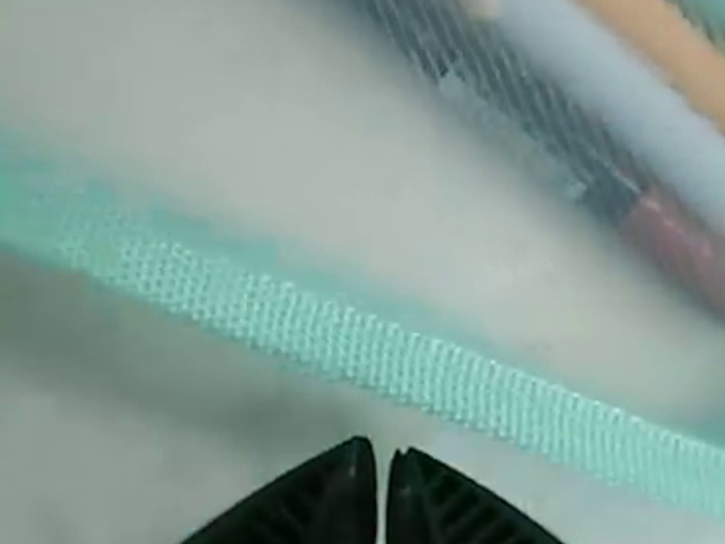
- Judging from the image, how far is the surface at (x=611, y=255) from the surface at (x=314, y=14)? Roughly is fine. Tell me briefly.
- It comes to 7 centimeters.
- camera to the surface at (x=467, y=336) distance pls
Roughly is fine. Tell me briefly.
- Around 16 centimeters.
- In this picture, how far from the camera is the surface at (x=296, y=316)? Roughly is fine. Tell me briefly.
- About 14 centimeters.
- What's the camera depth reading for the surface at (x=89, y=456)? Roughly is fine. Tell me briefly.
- I'd estimate 15 centimeters.
